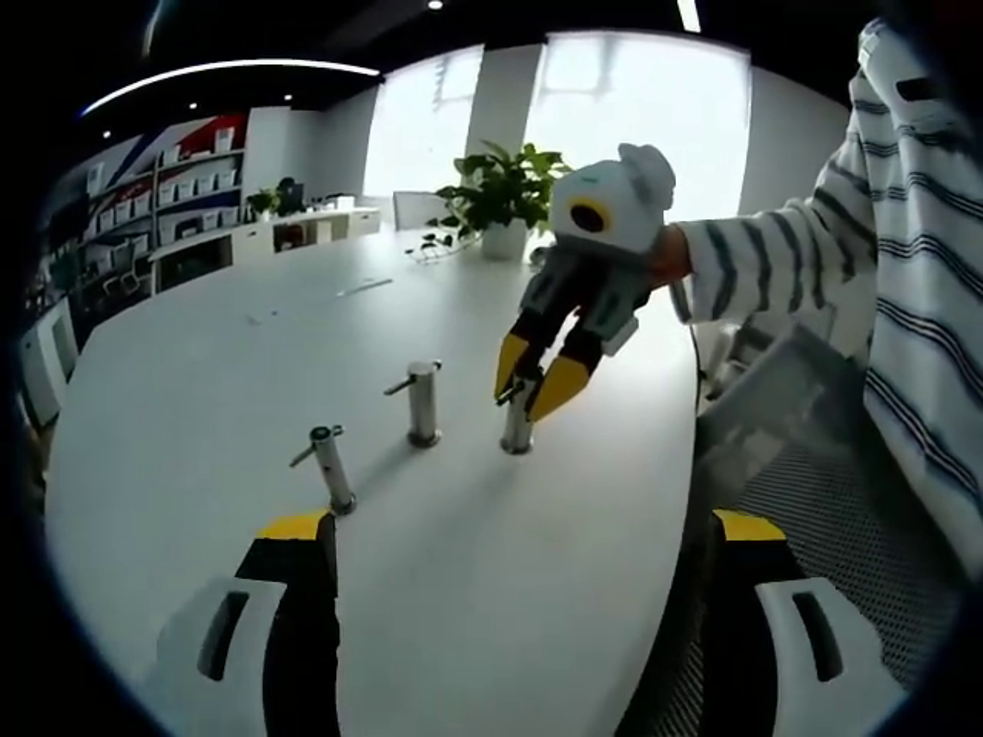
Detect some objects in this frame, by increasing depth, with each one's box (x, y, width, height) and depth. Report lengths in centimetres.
green potted plant: [421, 141, 150, 120]; 79.2 cm
green potted plant: [247, 189, 33, 32]; 200.2 cm

